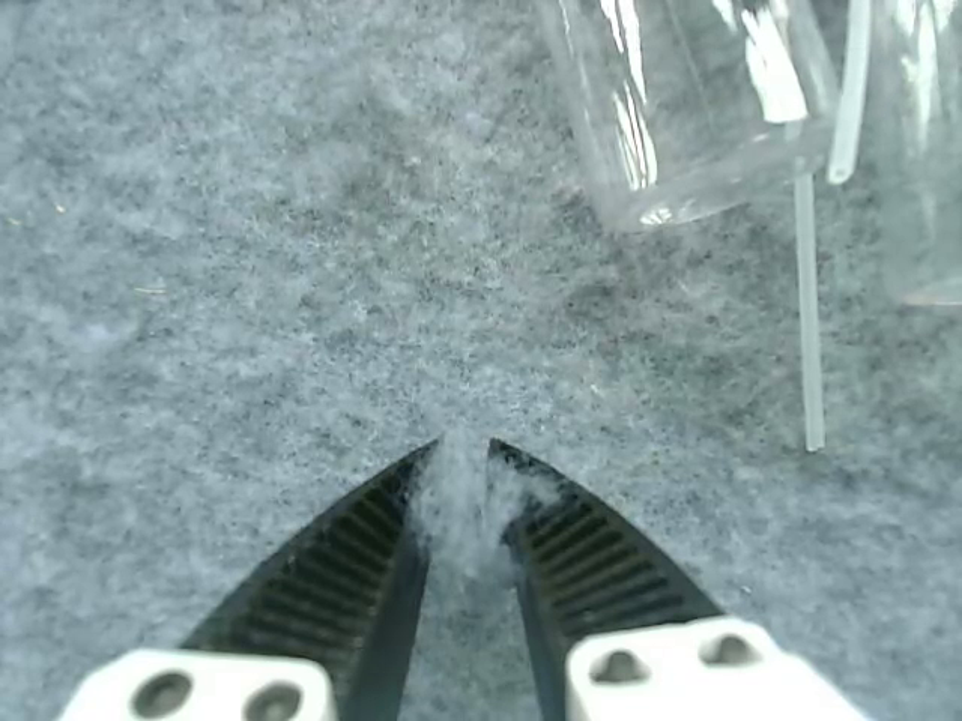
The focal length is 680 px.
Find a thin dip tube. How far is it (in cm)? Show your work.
Position in the image: (809, 301)
Endpoints: (802, 175), (815, 451)
Size in the image = sqrt((815 - 802)^2 + (451 - 175)^2) = 276 px
True size ≈ 5.5 cm
Distance from the camera = focal length * true size / size in the image = 680 * 5.5 / 276 = 13.6 cm
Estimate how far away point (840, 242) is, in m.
0.136
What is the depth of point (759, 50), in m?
0.139
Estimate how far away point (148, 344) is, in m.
0.140
